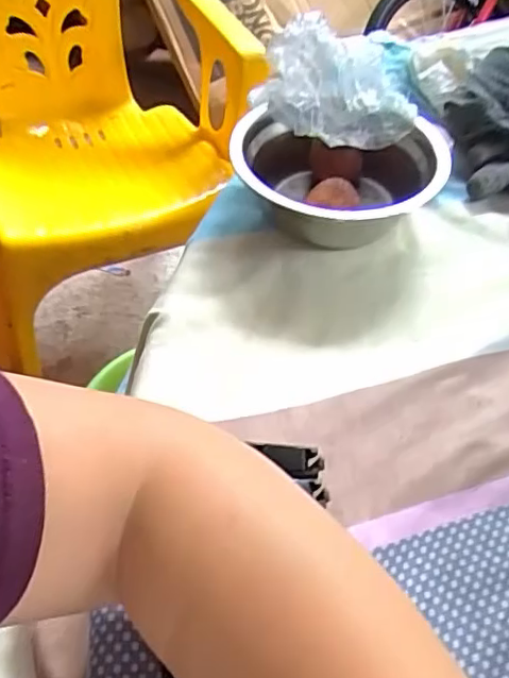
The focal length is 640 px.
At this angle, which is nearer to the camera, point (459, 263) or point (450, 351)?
point (450, 351)

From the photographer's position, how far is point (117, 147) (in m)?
1.30

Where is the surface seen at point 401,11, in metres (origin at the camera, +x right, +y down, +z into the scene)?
(0.410, -0.913, 1.792)

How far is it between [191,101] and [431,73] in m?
1.74

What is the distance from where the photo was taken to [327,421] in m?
0.33

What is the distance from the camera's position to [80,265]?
1.07 meters

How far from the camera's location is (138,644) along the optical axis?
0.26 meters

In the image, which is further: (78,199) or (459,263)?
(78,199)

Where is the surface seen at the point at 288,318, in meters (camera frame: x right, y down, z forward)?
(0.020, -0.012, 0.378)

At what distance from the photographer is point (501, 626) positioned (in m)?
0.27

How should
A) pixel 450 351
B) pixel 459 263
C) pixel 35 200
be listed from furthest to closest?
1. pixel 35 200
2. pixel 459 263
3. pixel 450 351

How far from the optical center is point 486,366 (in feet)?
1.13

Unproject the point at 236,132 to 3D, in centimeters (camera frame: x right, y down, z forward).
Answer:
(-1.1, -12.9, 40.4)

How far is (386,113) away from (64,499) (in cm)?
34.6

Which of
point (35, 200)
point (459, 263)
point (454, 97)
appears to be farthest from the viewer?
point (35, 200)

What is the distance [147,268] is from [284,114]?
1.15 metres

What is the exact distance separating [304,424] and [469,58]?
340 millimetres

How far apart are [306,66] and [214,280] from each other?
0.558 feet

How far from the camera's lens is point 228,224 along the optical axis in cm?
43.6

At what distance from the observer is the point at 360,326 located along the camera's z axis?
370 mm

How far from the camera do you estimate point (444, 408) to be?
0.33 metres

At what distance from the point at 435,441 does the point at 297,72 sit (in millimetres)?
272

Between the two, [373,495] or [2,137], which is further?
[2,137]
